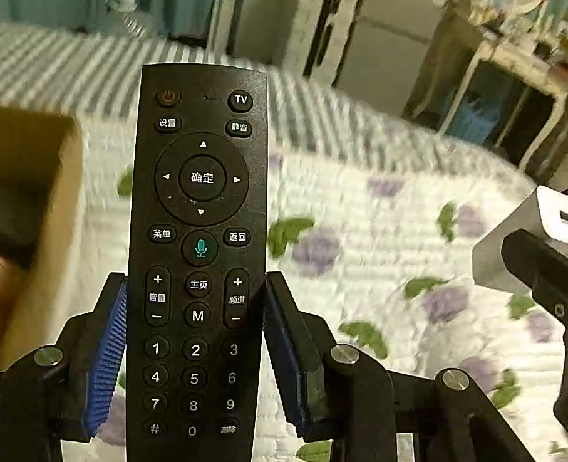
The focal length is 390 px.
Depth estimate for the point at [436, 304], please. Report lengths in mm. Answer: 343 millimetres
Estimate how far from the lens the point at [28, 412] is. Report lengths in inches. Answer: 2.1 inches
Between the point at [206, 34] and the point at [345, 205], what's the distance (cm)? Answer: 203.2 centimetres
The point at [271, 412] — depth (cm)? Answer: 26.3 centimetres
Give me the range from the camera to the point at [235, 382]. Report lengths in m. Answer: 0.111 metres
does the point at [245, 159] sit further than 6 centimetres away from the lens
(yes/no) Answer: Yes
